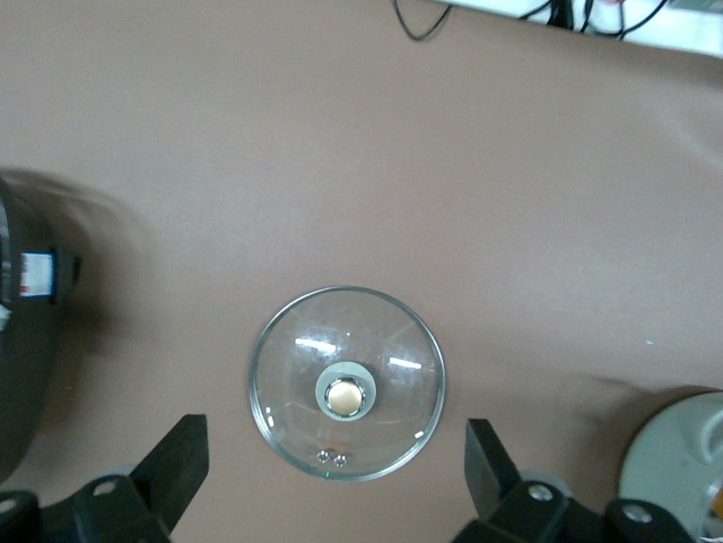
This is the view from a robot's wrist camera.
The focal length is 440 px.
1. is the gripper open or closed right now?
open
2. width check, the thing located at (x=347, y=382) vs 6.3 in: is it wider
Write 1 for yes and 0 for no.
1
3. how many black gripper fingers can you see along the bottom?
two
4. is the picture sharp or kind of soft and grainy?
a bit soft and grainy
